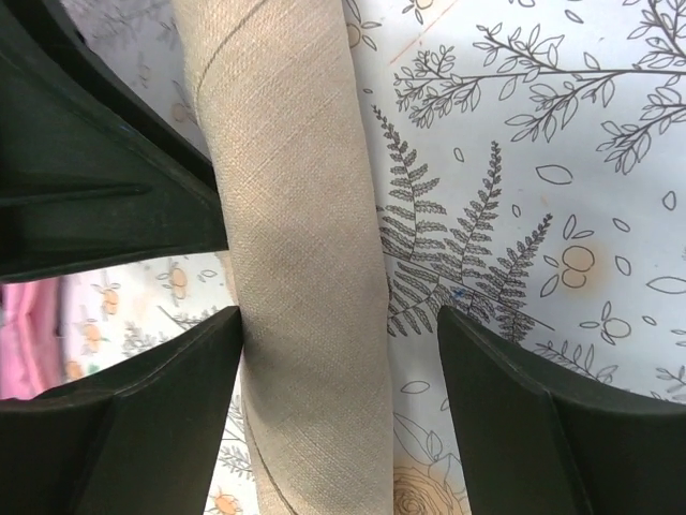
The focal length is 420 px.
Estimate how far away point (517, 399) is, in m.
0.083
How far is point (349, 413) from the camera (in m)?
0.143
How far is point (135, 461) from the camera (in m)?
0.075
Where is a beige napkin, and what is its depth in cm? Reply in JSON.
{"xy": [270, 74], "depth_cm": 11.7}
